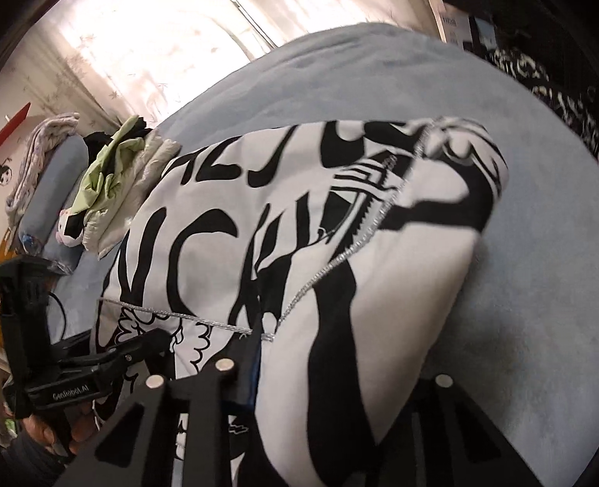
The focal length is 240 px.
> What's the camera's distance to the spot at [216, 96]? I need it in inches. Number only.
26.6
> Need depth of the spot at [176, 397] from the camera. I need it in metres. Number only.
0.061
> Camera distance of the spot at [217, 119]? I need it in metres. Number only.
0.501
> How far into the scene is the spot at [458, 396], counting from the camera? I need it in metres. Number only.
0.054
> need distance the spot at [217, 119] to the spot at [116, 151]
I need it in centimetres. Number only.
25.5
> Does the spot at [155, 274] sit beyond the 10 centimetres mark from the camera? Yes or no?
yes
